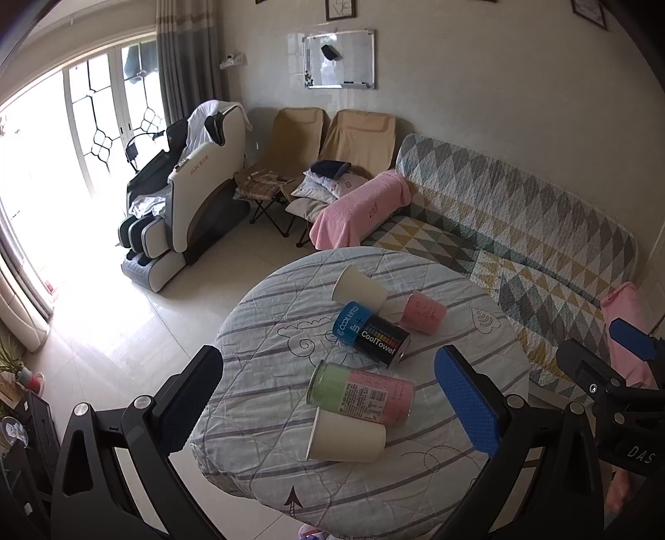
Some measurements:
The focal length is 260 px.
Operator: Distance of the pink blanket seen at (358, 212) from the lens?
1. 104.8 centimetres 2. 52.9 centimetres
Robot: 1. 104.8 centimetres
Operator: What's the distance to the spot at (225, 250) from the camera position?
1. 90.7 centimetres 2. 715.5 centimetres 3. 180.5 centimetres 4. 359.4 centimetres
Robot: 3. 180.5 centimetres
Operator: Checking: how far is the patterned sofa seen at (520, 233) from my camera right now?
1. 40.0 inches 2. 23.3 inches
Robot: 1. 40.0 inches
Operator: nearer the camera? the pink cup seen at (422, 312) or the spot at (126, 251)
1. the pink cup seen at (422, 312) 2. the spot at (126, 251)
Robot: 1. the pink cup seen at (422, 312)
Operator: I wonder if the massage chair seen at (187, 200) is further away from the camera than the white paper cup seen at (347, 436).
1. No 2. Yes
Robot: 2. Yes
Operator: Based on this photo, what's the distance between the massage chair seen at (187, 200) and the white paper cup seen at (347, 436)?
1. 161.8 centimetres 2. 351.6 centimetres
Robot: 1. 161.8 centimetres
